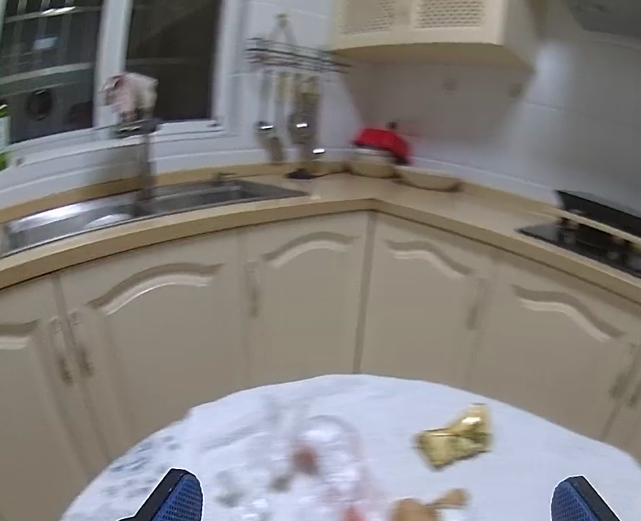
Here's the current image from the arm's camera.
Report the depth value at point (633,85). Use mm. Point (633,85) sits about 1111 mm away.
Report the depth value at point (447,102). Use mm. Point (447,102) sits about 1673 mm away.
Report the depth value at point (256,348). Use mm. Point (256,348) sits about 1130 mm away.
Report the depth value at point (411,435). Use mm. Point (411,435) sits about 384 mm away.
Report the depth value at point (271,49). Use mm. Point (271,49) sits about 1547 mm away.
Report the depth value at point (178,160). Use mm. Point (178,160) sits about 1448 mm away.
